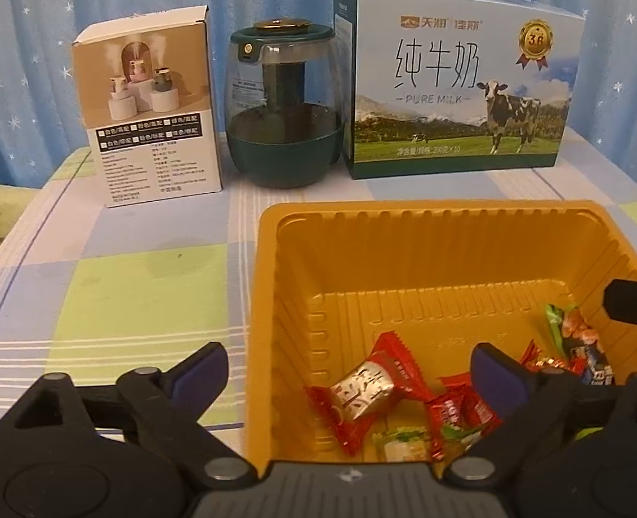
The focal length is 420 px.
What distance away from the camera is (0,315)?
298mm

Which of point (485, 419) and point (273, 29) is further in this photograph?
point (273, 29)

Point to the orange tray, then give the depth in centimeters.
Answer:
(418,222), 28.7 centimeters

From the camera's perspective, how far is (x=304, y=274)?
30.0cm

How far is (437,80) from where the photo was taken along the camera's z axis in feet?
1.277

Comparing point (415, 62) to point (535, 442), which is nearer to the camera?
point (535, 442)

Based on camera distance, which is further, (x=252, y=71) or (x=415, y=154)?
(x=415, y=154)

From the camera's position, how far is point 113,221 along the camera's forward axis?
0.399 metres

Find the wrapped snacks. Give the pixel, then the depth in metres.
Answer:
[361,394], 0.222 metres

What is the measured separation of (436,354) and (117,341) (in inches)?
9.12

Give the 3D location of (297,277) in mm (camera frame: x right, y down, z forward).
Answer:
(-15, 13, 293)

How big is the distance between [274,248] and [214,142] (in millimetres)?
200

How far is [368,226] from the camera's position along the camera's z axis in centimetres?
28.8

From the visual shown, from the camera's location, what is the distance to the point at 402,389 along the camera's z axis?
21.9 cm

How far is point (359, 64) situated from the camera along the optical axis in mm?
371

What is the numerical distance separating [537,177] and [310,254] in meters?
0.327

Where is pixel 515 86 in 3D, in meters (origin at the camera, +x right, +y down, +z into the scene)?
(0.215, -0.190, 0.400)

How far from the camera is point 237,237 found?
1.236ft

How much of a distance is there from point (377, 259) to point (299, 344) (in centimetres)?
8.7
